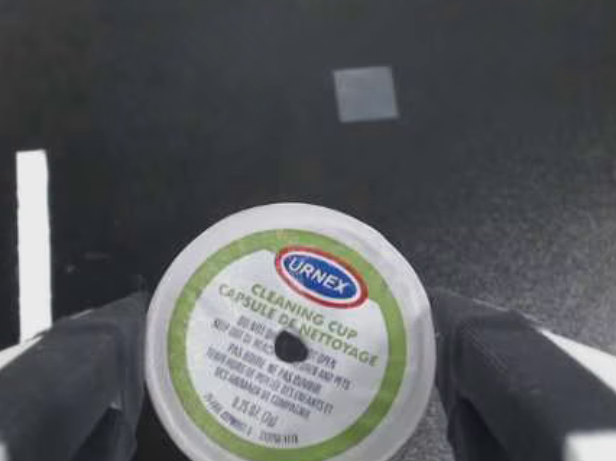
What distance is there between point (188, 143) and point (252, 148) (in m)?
0.019

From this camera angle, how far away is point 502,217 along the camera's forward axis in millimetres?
275

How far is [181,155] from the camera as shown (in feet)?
0.912

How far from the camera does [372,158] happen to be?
279mm

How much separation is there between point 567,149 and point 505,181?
0.023 metres

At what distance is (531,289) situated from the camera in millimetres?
268

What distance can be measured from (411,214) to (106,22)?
0.370 ft

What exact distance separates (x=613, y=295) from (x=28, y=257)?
170mm

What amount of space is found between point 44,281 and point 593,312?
0.158 m

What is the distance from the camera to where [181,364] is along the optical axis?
12.6 cm

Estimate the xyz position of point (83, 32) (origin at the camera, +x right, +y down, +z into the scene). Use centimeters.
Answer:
(-7.0, -6.2, 29.0)

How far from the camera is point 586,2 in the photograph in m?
0.302

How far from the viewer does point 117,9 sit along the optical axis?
0.293 metres

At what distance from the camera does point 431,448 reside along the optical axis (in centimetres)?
25.2

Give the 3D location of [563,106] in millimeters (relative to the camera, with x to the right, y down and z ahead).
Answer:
(79, -39, 289)

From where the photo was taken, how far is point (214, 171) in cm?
27.7

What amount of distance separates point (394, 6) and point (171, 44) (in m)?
0.072

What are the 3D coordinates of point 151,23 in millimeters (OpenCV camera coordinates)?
(-49, -65, 292)
